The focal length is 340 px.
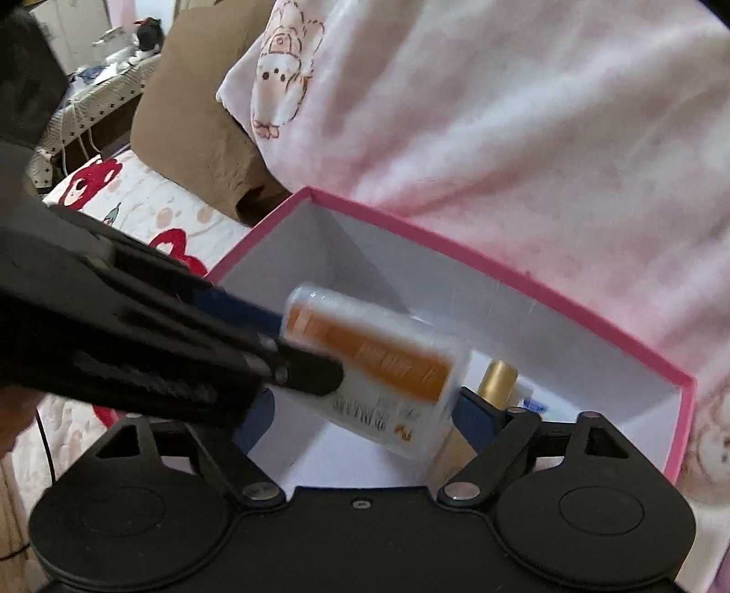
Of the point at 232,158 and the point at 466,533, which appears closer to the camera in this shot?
the point at 466,533

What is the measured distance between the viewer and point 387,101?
0.204 meters

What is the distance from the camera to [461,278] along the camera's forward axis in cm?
19.7

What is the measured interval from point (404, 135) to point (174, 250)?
1.050ft

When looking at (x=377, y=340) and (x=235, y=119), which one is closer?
(x=377, y=340)

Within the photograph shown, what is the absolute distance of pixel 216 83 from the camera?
322 mm

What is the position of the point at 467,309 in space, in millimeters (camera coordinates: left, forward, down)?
(-71, 217, -5)

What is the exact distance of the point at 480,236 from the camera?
0.729 ft

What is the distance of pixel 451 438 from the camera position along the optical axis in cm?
19.8

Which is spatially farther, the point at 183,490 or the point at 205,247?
the point at 205,247

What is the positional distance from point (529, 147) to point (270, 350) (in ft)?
0.575

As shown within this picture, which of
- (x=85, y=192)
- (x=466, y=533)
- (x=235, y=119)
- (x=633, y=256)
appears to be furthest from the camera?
(x=85, y=192)

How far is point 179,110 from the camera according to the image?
0.397 meters

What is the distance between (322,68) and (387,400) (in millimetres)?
240

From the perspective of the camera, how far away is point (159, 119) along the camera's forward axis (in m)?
0.451

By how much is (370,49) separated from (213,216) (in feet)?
0.963

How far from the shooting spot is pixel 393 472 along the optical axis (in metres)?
0.220

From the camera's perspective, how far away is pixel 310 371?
0.127 m

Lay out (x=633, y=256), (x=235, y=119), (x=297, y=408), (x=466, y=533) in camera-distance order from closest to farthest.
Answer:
(x=466, y=533)
(x=633, y=256)
(x=297, y=408)
(x=235, y=119)

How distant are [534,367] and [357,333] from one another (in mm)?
146

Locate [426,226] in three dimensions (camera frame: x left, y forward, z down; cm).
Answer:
(-5.0, 24.8, -6.9)

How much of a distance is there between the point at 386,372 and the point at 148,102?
725mm

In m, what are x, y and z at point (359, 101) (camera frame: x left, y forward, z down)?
(0.001, 0.214, -0.159)
